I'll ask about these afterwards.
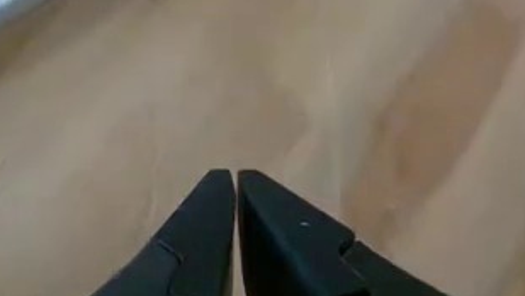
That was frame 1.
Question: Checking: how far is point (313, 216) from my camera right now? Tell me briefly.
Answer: The depth of point (313, 216) is 85 millimeters.

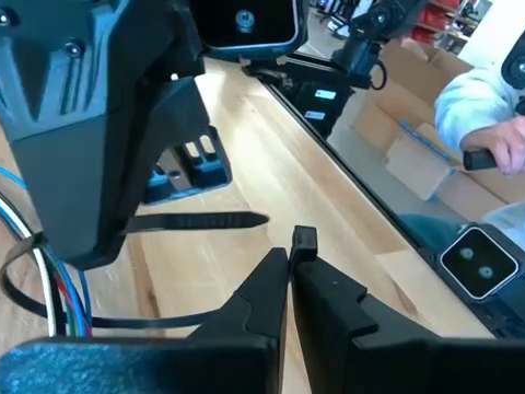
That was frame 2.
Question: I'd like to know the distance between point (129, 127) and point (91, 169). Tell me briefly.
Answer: The straight-line distance between point (129, 127) and point (91, 169) is 20 millimeters.

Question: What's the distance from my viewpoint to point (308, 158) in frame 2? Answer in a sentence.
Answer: By my estimate, point (308, 158) in frame 2 is 379 millimeters from the camera.

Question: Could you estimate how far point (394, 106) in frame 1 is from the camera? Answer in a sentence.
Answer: From where the picture was taken, point (394, 106) in frame 1 is about 187 millimeters away.

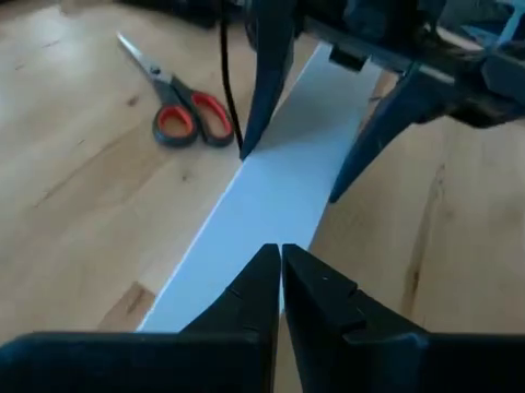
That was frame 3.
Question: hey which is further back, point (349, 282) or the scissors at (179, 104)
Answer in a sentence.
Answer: Between the scissors at (179, 104) and point (349, 282), the one that lies farther from the camera is the scissors at (179, 104).

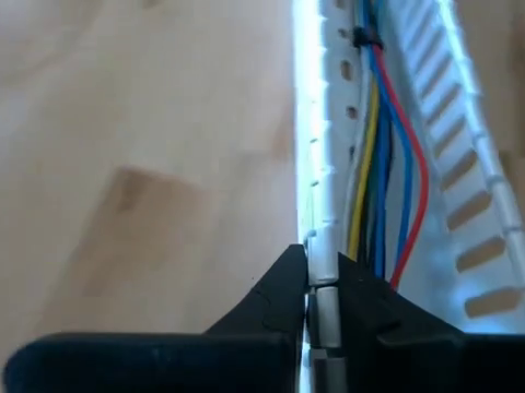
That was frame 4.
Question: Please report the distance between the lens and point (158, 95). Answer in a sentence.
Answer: The estimated depth of point (158, 95) from the camera is 155 millimeters.

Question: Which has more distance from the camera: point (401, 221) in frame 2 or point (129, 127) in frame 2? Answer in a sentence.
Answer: For point (129, 127) in frame 2 versus point (401, 221) in frame 2, the deeper object is point (401, 221) in frame 2.

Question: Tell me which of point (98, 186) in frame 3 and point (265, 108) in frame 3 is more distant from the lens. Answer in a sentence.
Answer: Given point (98, 186) in frame 3 and point (265, 108) in frame 3, the farther one from the lens is point (98, 186) in frame 3.

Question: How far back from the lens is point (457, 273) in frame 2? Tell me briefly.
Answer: The depth of point (457, 273) in frame 2 is 279 millimeters.

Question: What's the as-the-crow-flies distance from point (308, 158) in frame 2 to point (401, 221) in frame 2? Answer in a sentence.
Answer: Measured in 3D, the distance from point (308, 158) in frame 2 to point (401, 221) in frame 2 is 112 millimeters.

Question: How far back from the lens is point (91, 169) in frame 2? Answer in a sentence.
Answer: Point (91, 169) in frame 2 has a depth from the camera of 89 millimeters.

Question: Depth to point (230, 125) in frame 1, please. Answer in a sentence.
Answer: Relative to the camera, point (230, 125) in frame 1 sits at a depth of 163 millimeters.

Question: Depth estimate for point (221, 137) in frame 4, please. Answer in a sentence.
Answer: Seen from the camera, point (221, 137) in frame 4 lies at a depth of 148 millimeters.

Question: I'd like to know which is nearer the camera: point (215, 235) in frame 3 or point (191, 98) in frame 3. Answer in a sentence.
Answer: Measured from the camera, the closer of point (215, 235) in frame 3 and point (191, 98) in frame 3 is point (215, 235) in frame 3.

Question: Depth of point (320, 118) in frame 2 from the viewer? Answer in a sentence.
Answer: In camera coordinates, point (320, 118) in frame 2 has a depth of 685 millimeters.

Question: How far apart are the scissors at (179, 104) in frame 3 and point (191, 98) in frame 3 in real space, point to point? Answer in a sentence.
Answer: The 3D distance between the scissors at (179, 104) in frame 3 and point (191, 98) in frame 3 comes to 15 millimeters.

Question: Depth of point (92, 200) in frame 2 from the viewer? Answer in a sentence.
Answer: The estimated depth of point (92, 200) in frame 2 from the camera is 87 millimeters.

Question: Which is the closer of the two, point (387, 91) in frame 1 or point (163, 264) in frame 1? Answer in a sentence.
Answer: Measured from the camera, the closer of point (387, 91) in frame 1 and point (163, 264) in frame 1 is point (163, 264) in frame 1.

